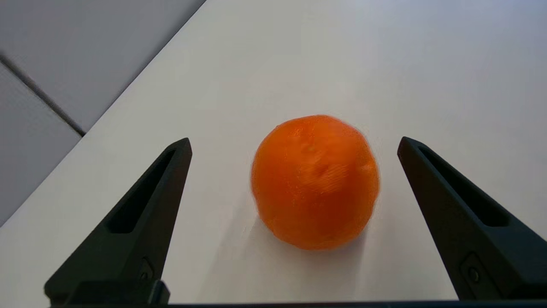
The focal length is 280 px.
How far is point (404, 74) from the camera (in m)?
0.268
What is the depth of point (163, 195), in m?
0.089
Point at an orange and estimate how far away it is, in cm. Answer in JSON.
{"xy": [314, 171], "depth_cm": 13.1}
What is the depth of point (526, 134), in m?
0.222
